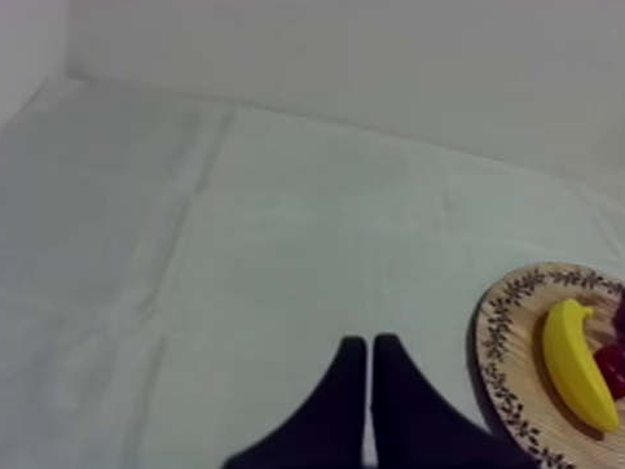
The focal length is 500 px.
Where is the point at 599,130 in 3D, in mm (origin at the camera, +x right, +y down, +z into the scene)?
(443, -164, 673)

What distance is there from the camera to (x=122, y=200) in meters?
0.450

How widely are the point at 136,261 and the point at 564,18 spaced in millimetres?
621

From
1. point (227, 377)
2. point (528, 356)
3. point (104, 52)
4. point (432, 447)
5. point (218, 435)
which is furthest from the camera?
point (104, 52)

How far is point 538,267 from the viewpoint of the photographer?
0.471 meters

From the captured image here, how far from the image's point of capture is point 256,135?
0.605 meters

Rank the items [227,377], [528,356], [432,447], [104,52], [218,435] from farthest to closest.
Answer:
[104,52] → [528,356] → [227,377] → [218,435] → [432,447]

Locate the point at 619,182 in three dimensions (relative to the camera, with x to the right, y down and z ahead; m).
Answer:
(0.505, -0.088, 0.714)

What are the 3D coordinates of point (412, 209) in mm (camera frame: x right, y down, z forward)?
(109, -28, 542)

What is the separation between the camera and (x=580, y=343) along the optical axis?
350 millimetres

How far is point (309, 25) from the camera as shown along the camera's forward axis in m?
0.613

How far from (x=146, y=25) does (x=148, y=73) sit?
69 millimetres

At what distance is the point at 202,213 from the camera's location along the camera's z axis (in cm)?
46.2

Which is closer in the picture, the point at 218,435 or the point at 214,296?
the point at 218,435

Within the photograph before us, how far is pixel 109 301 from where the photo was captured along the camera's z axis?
35.2 centimetres

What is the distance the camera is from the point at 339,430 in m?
0.077

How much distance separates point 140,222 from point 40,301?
124 millimetres

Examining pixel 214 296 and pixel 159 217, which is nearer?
pixel 214 296

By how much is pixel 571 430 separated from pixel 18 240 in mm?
477

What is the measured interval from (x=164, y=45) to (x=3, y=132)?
0.809 feet

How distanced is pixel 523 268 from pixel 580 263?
106mm

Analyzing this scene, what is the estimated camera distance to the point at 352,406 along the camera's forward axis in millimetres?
88
